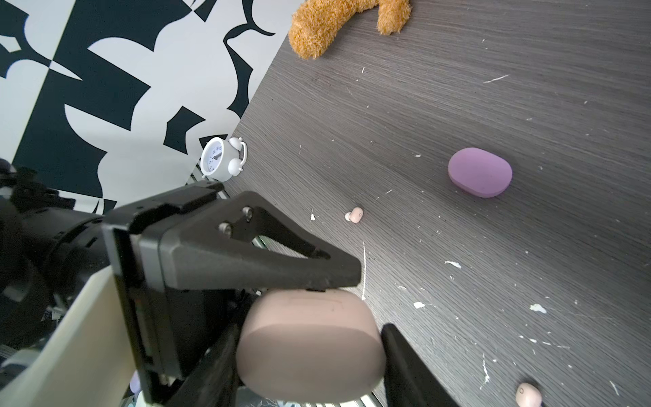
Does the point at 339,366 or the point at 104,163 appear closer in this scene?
the point at 339,366

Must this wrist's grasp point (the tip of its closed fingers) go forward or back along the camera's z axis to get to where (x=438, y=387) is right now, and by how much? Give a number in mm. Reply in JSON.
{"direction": "back", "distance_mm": 33}

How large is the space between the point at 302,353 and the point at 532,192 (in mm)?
285

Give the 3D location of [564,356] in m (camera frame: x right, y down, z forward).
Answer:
(0.227, 0.126, 0.203)

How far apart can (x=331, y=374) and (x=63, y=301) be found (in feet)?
0.454

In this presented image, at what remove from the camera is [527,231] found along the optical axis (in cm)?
23.2

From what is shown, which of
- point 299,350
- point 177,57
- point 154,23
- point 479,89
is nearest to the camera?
point 299,350

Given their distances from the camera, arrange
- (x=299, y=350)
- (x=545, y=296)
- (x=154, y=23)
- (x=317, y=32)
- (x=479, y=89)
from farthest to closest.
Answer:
(x=154, y=23), (x=317, y=32), (x=479, y=89), (x=545, y=296), (x=299, y=350)

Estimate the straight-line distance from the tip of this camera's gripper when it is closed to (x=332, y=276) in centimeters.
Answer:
2.4

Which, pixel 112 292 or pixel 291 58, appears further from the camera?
pixel 291 58

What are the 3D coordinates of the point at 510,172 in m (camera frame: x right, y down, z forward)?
(0.202, -0.031, 0.230)

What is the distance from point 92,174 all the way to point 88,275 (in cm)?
53.1

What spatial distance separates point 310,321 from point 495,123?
311mm

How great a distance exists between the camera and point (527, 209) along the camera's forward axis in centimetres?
23.5

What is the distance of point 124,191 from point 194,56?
13.23 inches

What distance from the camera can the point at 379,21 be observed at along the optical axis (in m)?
0.351

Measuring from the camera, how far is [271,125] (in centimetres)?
48.7

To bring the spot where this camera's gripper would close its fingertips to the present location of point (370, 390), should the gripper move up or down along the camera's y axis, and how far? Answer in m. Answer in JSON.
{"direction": "down", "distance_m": 0.018}

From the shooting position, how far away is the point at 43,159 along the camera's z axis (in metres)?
0.428

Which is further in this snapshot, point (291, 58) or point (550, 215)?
point (291, 58)

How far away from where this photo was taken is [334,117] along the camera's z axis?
39.8 cm

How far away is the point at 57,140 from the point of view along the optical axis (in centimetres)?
42.7

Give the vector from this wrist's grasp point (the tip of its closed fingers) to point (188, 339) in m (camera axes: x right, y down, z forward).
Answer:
(-0.055, 0.007, 0.009)

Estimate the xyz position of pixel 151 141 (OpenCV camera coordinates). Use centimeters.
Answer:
(-36.9, -13.9, 52.5)

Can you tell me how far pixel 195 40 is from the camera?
48.2 centimetres

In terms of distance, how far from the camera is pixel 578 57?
0.238 m

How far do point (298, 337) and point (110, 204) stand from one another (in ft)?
2.157
